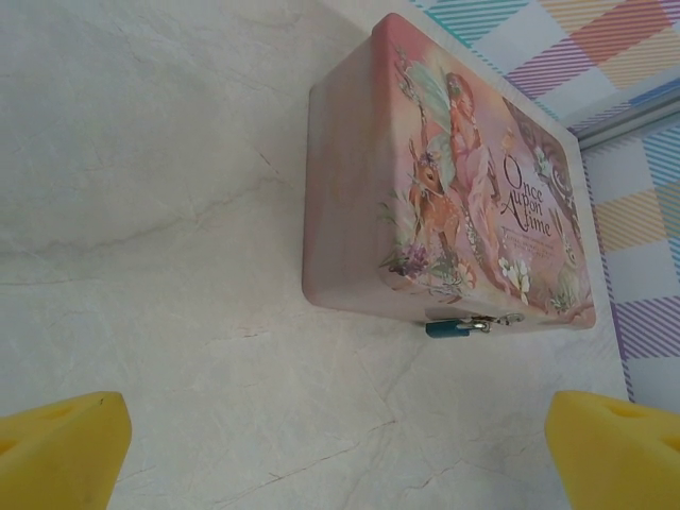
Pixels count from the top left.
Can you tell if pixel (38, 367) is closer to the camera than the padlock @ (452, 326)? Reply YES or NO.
YES
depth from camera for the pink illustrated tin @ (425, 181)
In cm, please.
23.5 cm
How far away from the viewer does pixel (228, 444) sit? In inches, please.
8.6 in
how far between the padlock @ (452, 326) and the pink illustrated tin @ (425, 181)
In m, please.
0.124 m
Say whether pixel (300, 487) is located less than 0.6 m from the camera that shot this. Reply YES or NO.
YES
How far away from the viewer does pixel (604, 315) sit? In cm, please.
59.6 cm
